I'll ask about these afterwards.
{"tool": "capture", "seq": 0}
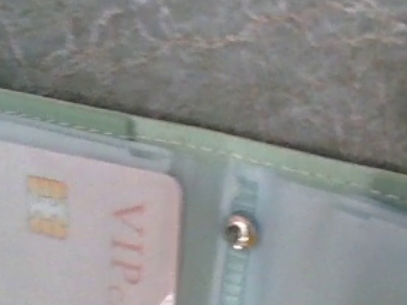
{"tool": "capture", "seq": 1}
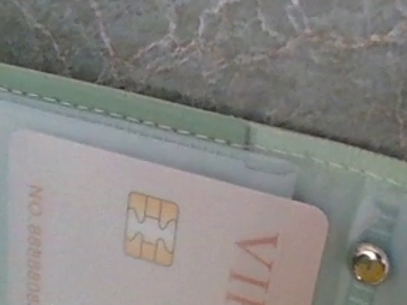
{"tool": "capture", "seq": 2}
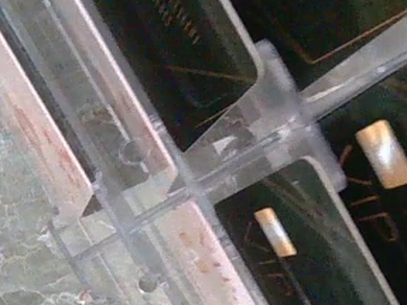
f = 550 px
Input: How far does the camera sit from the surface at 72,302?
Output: 0.193 m
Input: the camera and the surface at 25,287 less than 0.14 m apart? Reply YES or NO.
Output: NO
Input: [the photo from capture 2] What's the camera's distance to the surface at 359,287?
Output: 0.086 m
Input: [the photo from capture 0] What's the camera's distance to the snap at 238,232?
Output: 0.098 m
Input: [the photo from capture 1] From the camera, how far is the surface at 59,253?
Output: 0.104 m
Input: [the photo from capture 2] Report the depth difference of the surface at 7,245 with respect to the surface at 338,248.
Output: 0.109 m
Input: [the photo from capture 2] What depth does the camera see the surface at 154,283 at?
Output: 0.188 m
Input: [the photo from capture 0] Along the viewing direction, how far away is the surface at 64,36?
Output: 0.111 m
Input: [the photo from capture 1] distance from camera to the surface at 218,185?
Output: 0.087 m
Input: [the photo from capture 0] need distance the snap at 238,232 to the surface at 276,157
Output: 0.016 m
